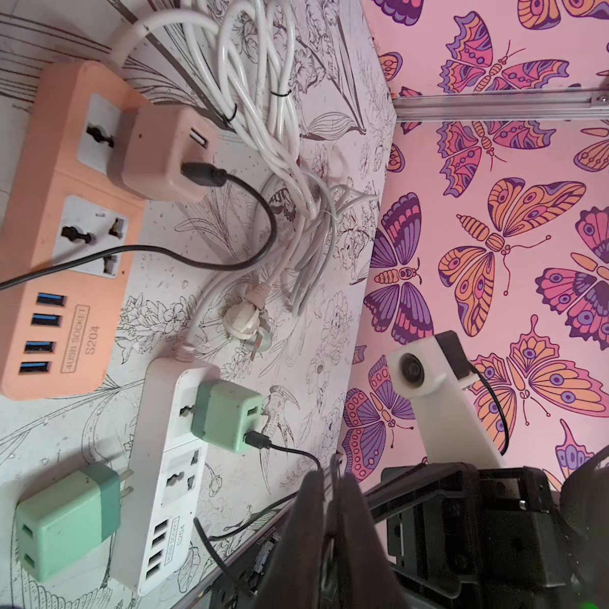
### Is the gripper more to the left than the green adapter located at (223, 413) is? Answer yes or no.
no

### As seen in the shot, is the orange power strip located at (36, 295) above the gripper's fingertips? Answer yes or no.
yes

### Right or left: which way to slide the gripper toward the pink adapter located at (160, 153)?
left

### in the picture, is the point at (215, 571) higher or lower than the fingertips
lower

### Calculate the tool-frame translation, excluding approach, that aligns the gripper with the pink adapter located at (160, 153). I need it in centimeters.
left by 8.4 cm / up by 7.2 cm

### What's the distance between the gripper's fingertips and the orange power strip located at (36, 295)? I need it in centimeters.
about 16.4 cm

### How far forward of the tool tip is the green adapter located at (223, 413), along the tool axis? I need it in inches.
about 5.1 in

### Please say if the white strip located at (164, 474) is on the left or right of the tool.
left

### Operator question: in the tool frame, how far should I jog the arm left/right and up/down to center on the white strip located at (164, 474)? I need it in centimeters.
left by 12.4 cm / down by 13.3 cm

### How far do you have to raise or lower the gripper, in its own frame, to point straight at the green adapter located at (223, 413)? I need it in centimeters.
down by 9.9 cm

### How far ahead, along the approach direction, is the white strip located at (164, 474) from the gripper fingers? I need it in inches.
about 4.2 in

